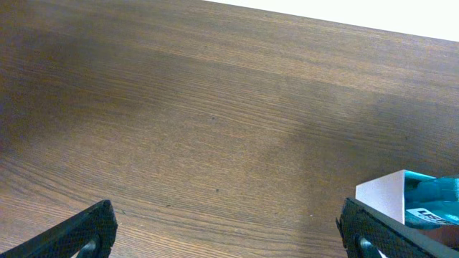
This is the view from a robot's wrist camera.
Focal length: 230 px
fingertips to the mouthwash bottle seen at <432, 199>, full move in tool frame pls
right by 18.4 centimeters, down by 7.7 centimeters and forward by 8.9 centimeters
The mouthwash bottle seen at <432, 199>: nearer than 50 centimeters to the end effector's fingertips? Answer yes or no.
yes
